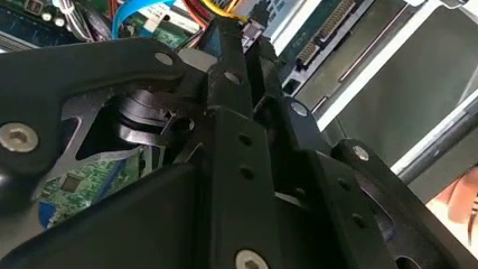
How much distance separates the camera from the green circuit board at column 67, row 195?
About 41.7 cm from the camera.

